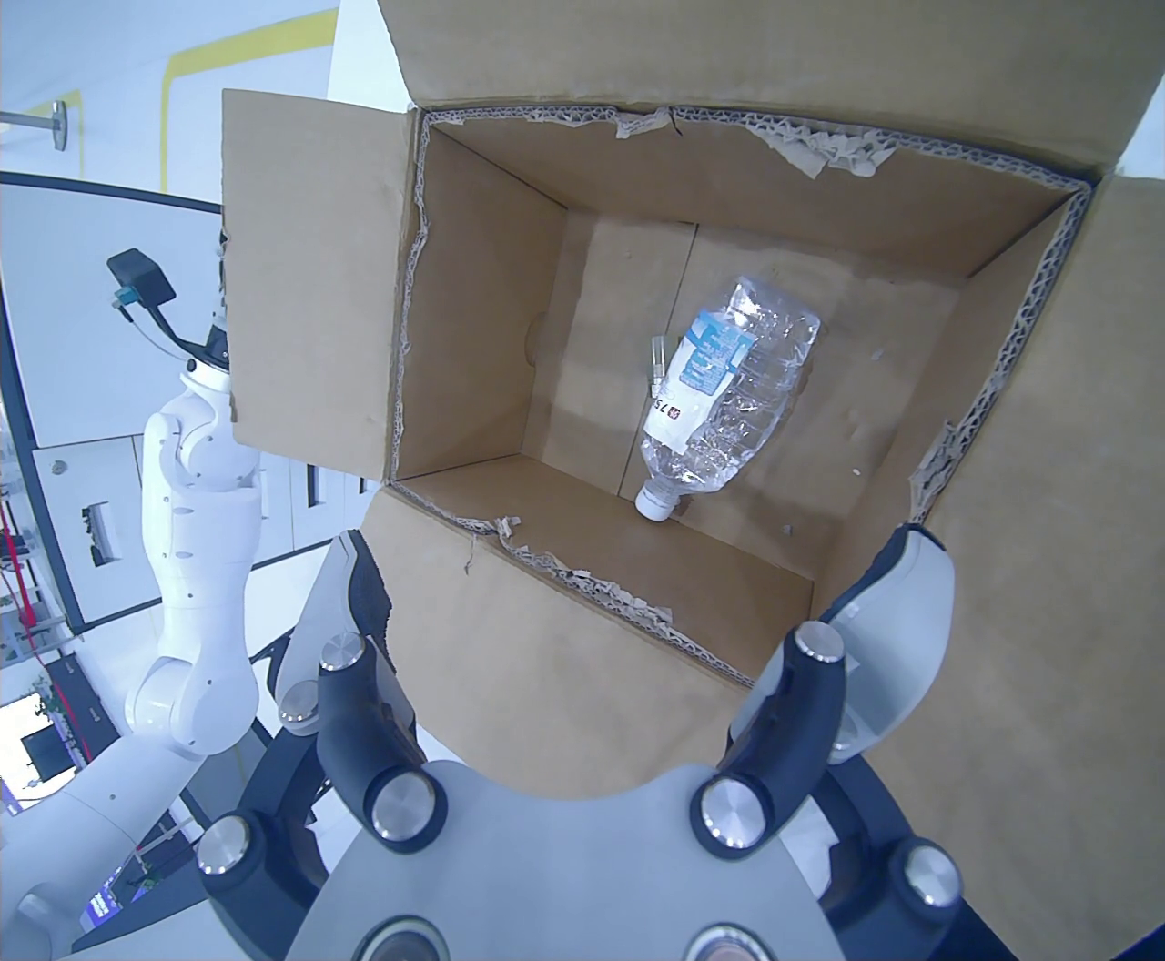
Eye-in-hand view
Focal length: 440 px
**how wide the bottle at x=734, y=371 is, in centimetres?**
About 8.5 centimetres

